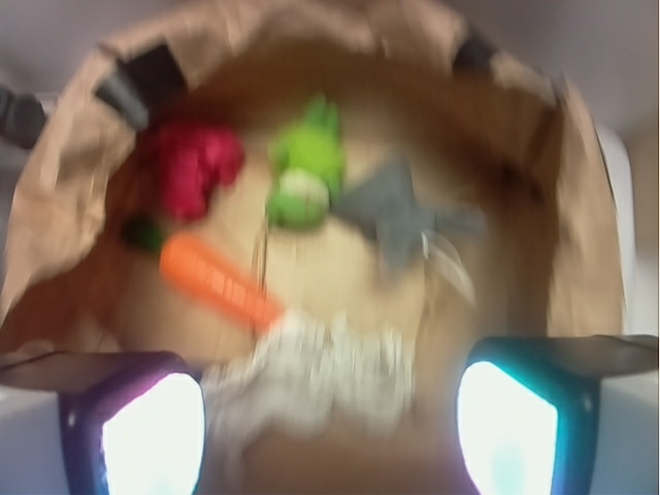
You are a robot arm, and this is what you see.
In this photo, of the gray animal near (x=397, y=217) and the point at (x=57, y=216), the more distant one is the gray animal near (x=397, y=217).
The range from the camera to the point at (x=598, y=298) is 12.9 cm.
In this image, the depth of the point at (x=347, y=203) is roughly 23.2 cm.
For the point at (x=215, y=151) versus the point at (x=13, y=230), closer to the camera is the point at (x=13, y=230).
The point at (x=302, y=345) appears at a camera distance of 20.4 cm.
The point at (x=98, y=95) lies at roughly 14.9 cm from the camera.
